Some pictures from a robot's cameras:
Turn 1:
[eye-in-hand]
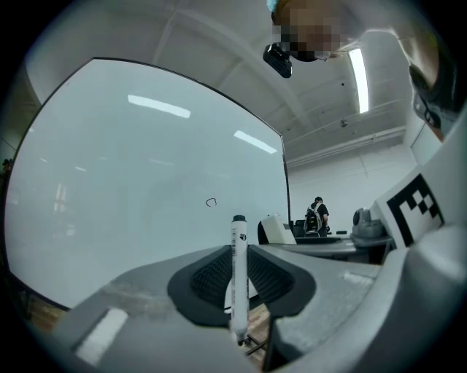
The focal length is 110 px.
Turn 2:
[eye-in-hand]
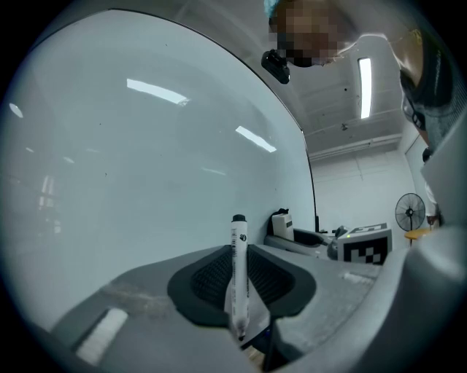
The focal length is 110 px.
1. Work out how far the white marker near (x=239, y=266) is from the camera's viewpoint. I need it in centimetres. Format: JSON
{"value_cm": 9.7}
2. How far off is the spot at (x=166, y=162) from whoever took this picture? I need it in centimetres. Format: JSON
{"value_cm": 10.7}
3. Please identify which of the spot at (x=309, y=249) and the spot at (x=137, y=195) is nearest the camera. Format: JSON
{"value": "spot at (x=137, y=195)"}
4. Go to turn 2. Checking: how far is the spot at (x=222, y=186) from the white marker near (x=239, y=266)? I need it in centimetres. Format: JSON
{"value_cm": 10.2}
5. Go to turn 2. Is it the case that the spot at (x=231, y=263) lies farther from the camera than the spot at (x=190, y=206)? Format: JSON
{"value": false}
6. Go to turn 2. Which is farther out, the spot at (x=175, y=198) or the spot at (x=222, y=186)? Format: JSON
{"value": "spot at (x=222, y=186)"}
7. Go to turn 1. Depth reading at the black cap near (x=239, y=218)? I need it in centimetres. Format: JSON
{"value_cm": 11.6}
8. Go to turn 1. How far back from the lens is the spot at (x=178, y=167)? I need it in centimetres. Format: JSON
{"value_cm": 30.2}
